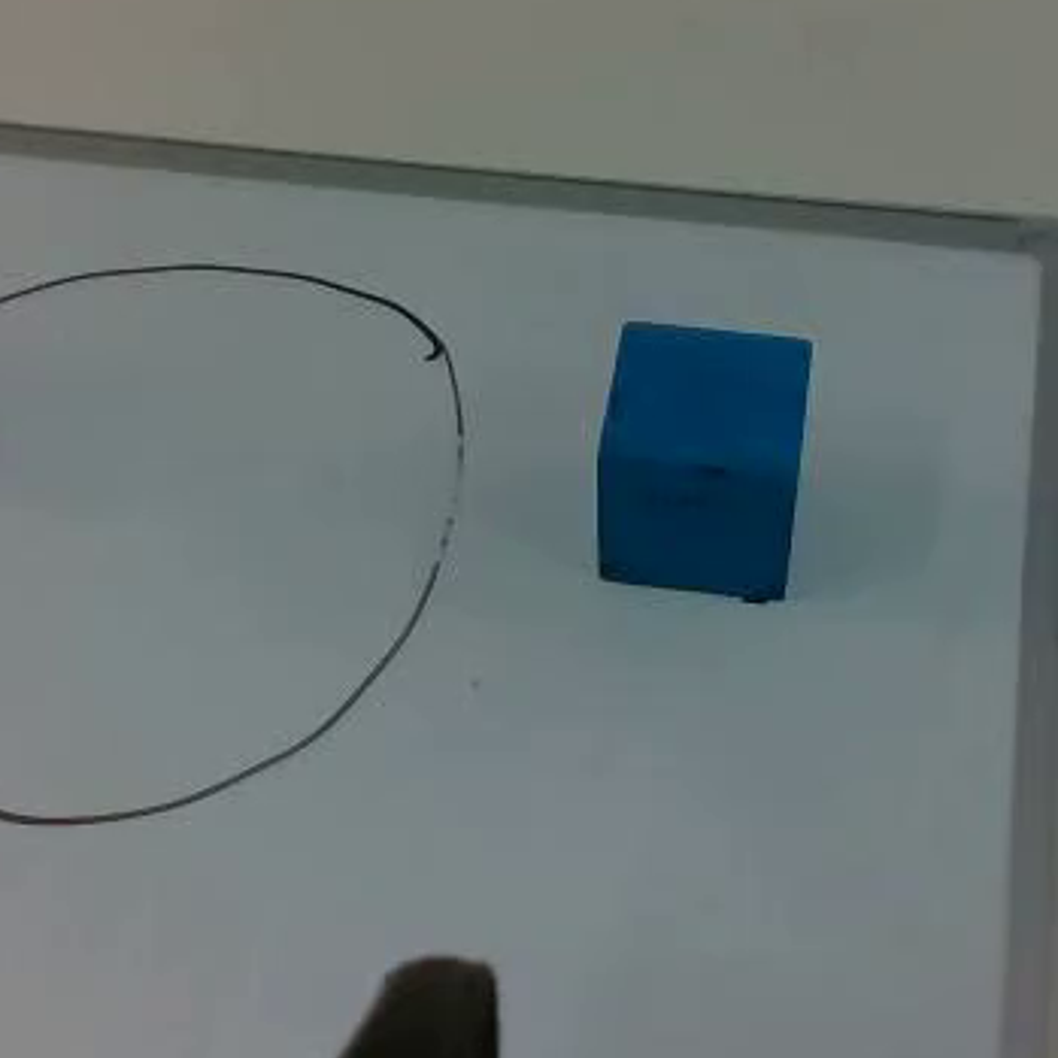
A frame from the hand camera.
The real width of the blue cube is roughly 0.049 m.
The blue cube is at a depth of 0.439 m.
